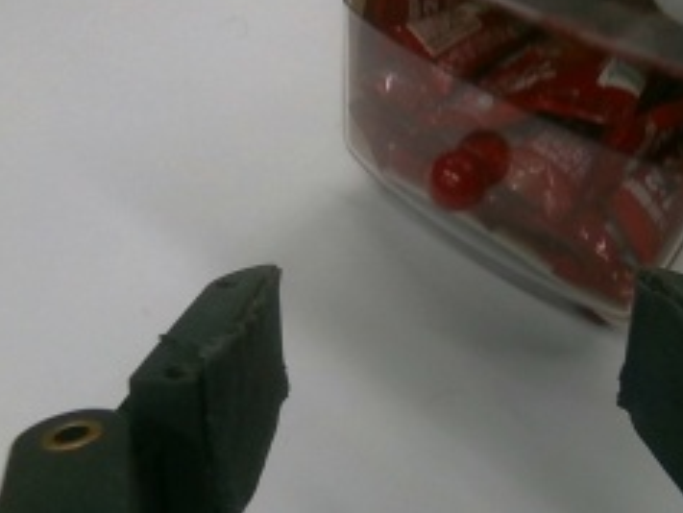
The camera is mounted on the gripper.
(1) Quick one: depth of pixel (x=76, y=148)?
[A] 62.4 in [B] 34.7 in [C] 10.7 in [D] 19.3 in
Solution: [C]
(2) Camera distance of pixel (x=402, y=226)?
[A] 2.0 in [B] 3.3 in [C] 5.6 in [D] 9.5 in
Solution: [D]
(3) which is nearer, pixel (x=632, y=1) or pixel (x=332, y=335)
[A] pixel (x=632, y=1) [B] pixel (x=332, y=335)
Solution: [A]
(4) Give me the range from the camera to pixel (x=4, y=367).
[A] 17.3 in [B] 79.4 in [C] 37.1 in [D] 8.1 in
Solution: [D]
(5) If I'm looking through this camera, how far away is pixel (x=459, y=482)?
[A] 3.5 in [B] 7.0 in [C] 0.9 in [D] 1.8 in
Solution: [B]
(6) Determine whether pixel (x=482, y=422) is located at a distance greater than 5.8 in from the camera.
[A] No [B] Yes
Solution: [B]
